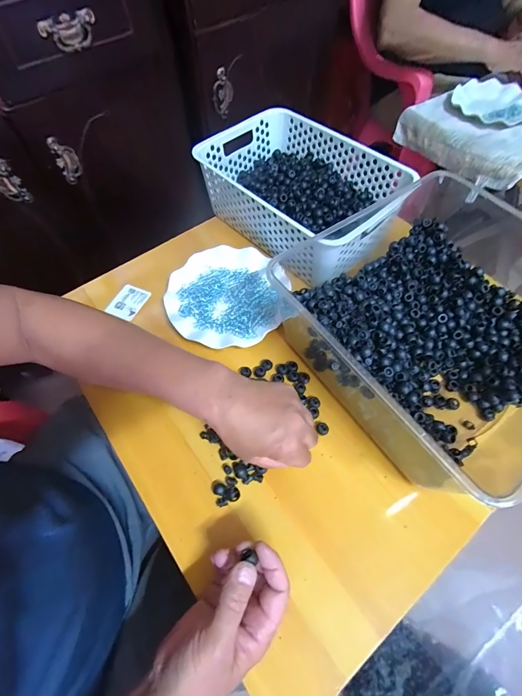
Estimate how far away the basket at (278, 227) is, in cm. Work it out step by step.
Edges: (192, 151), (418, 178)
Actual span ≈ 37.7 cm
Apparent span = sqrt((418 - 192)^2 + (178 - 151)^2) = 228 px
Focal length ≈ 330 px
Distance from the camera = focal length * actual span / apparent span = 330 * 37.7 / 228 = 54.6 cm
